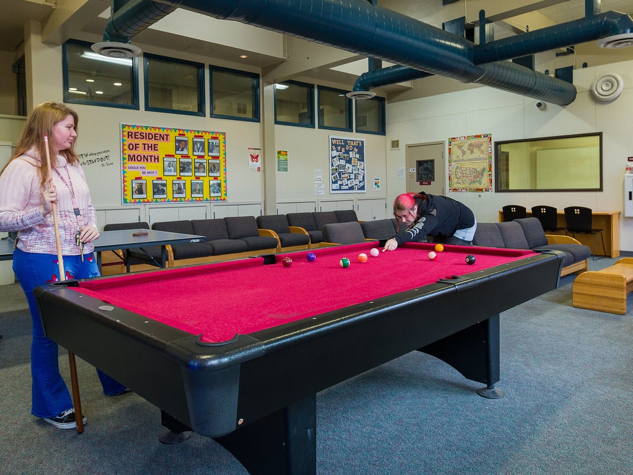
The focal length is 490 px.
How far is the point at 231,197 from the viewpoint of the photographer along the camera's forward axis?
8.05 metres

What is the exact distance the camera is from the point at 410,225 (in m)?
4.12

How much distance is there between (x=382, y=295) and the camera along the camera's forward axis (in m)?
1.92

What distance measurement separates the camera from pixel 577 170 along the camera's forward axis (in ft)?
29.1

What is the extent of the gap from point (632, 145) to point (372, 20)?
5772mm

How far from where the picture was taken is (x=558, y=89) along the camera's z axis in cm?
786

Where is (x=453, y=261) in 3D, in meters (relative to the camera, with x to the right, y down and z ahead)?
(0.80, 0.14, 2.90)

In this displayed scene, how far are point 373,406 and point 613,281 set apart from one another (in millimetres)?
3122

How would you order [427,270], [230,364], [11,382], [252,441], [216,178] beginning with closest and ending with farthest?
[230,364] < [252,441] < [427,270] < [11,382] < [216,178]

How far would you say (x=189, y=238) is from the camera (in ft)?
13.9

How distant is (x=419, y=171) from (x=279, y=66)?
3.85 meters

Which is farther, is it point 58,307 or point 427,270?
point 427,270

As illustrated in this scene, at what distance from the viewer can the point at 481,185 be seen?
9558 millimetres

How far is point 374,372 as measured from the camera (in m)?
3.15

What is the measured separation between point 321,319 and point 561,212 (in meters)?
8.39

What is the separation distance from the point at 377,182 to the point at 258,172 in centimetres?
317

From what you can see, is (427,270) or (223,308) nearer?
(223,308)

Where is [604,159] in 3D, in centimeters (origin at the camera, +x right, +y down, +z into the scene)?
(475, -128, 825)

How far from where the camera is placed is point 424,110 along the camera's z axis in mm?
10131

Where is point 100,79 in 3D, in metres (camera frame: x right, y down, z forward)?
(-2.98, -2.17, 6.77)

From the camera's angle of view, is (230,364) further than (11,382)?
No

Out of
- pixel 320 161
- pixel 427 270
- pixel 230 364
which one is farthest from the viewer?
pixel 320 161

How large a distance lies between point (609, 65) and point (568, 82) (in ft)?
2.01
